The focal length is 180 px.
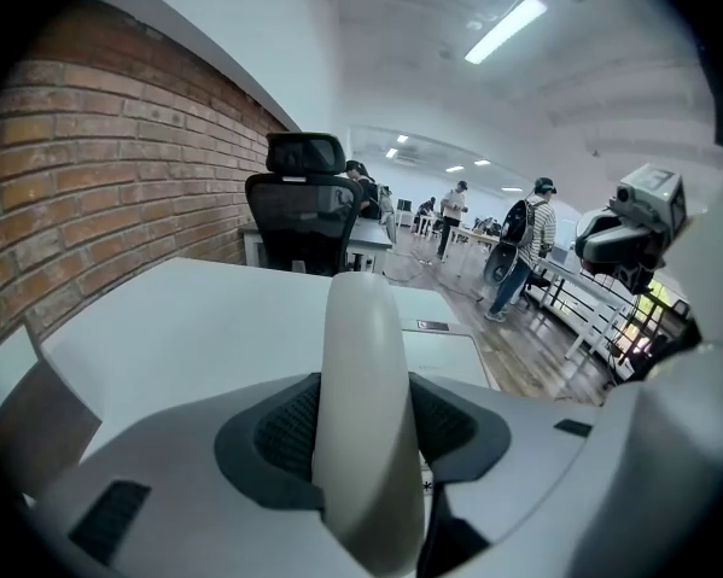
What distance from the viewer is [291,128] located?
3.307 ft

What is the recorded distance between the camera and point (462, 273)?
3.23 meters

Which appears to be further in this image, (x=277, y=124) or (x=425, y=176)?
(x=425, y=176)

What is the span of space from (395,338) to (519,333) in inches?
93.17

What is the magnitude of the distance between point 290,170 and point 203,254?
1.621 feet

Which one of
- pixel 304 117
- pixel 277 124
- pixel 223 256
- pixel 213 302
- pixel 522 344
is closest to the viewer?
pixel 213 302

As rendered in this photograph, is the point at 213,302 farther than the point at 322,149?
No

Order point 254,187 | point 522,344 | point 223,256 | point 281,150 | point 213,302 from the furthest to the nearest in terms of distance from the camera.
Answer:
point 522,344, point 223,256, point 254,187, point 281,150, point 213,302

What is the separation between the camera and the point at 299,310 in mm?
323

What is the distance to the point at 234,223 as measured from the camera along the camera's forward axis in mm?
802

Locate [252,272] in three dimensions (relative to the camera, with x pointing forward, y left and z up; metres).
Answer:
(0.420, 0.274, 0.041)

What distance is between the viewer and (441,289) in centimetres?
244.4

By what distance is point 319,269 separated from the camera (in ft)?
3.02

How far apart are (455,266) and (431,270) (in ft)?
3.11

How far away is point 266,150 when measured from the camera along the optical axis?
917mm

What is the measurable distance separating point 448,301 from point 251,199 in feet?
7.22

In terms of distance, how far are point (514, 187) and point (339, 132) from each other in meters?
5.10

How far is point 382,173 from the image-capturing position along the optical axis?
14.170 ft

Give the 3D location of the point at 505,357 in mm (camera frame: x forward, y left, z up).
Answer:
(1306, -1254, -613)

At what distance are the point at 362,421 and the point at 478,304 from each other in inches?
101.72

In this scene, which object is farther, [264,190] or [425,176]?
[425,176]

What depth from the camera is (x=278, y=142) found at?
55.9 cm

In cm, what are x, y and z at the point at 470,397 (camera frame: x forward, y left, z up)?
(7.3, -5.2, -5.3)
